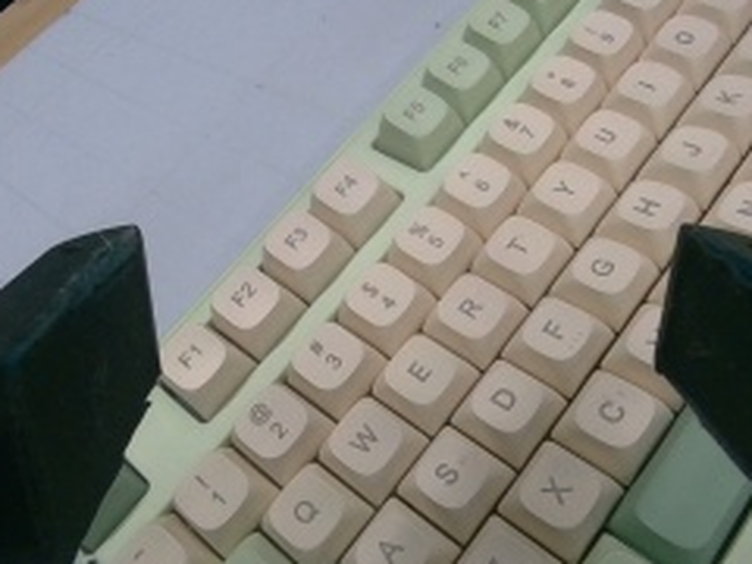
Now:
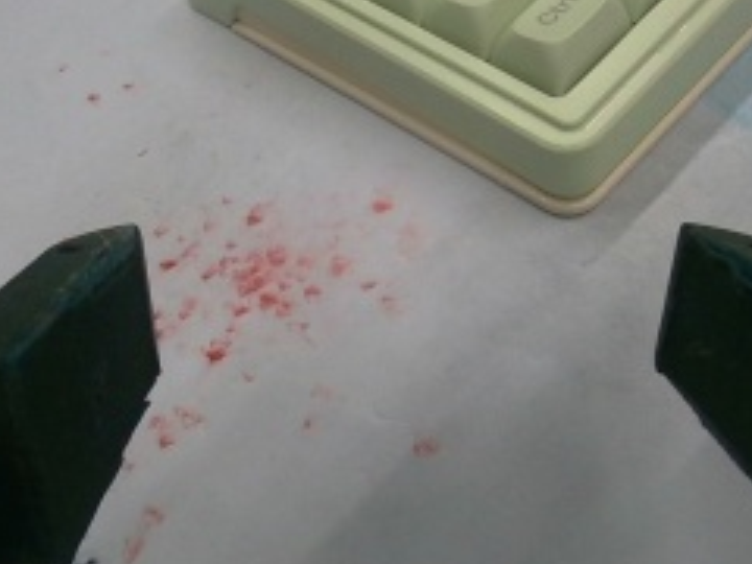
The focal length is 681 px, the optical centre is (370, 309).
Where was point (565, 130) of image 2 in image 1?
out of view
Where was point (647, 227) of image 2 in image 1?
out of view
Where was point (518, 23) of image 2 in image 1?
out of view
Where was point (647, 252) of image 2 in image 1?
out of view
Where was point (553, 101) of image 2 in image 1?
out of view
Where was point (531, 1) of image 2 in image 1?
out of view
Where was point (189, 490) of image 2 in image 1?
out of view
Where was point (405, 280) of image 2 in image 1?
out of view
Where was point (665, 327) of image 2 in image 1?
on the gripper
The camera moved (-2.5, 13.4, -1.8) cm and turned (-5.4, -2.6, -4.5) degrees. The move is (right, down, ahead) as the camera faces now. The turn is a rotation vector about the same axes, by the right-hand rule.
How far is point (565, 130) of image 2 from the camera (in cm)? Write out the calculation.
Match in image 1: out of view, so can't triangulate
Estimated depth ≈ 12.7 cm
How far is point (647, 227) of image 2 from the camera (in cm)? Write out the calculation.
Match in image 1: out of view, so can't triangulate
Estimated depth ≈ 13.5 cm
